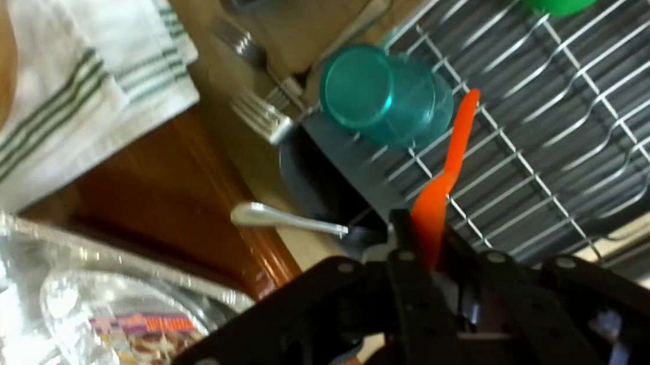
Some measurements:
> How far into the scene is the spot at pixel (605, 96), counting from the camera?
Somewhere near 0.406 meters.
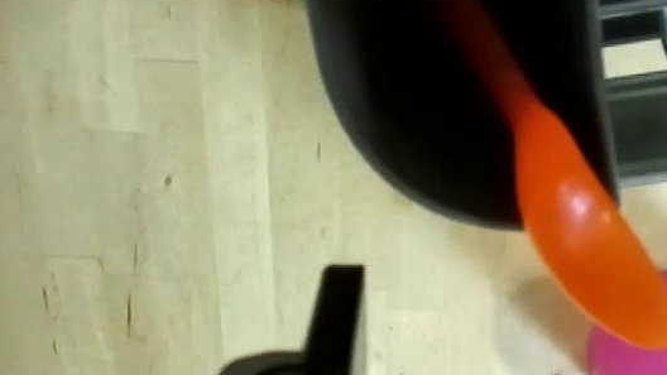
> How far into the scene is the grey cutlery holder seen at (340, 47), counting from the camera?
Somewhere near 0.184 meters.
